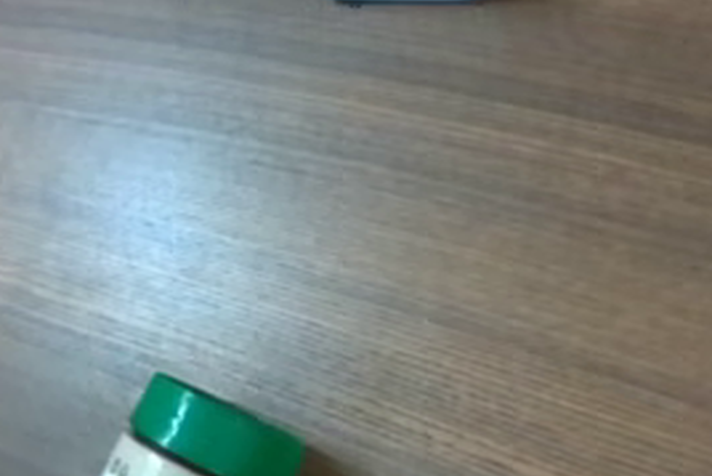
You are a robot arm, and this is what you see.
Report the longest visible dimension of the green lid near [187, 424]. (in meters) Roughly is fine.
0.06 m.
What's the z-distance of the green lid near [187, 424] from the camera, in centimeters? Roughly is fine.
30 cm.
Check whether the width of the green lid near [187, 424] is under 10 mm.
No.
